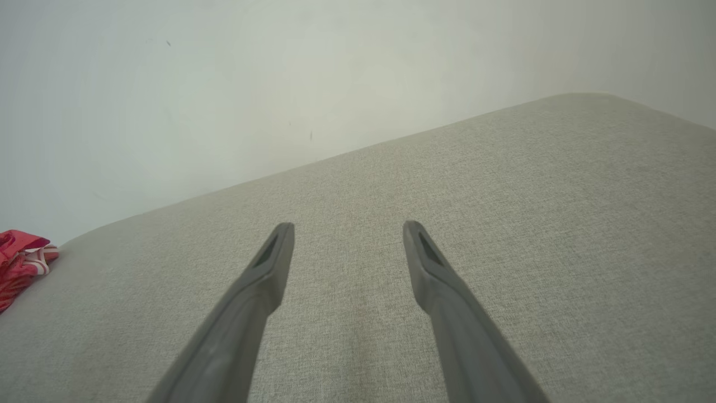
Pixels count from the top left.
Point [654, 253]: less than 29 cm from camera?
yes
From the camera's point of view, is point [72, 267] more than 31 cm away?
yes
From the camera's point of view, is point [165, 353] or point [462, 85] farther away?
That's point [462, 85].
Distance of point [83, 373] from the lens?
Roughly 22.2 cm.
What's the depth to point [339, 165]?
The camera is 41.3 cm from point [339, 165].
